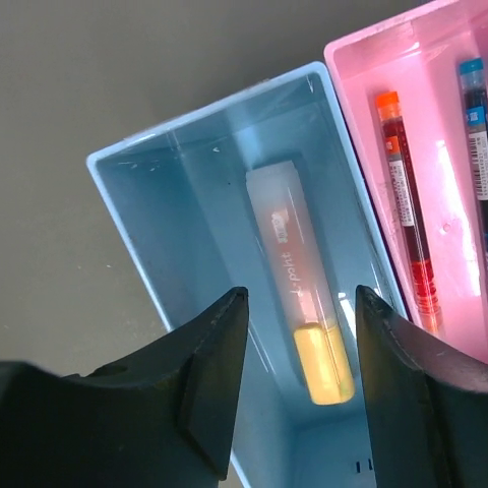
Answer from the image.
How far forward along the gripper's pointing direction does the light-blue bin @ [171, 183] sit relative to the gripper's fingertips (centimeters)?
4.2

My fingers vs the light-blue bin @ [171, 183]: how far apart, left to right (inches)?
2.1 to the left

